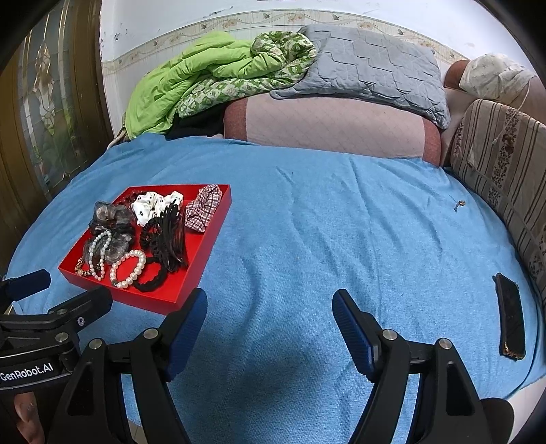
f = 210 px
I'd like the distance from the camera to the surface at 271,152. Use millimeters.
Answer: around 548 mm
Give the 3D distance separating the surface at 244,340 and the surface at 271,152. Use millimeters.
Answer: around 493 mm
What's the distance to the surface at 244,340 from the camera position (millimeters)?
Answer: around 180 mm
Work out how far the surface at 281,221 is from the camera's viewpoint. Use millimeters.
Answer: around 322 mm
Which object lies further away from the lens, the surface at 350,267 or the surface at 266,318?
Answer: the surface at 350,267
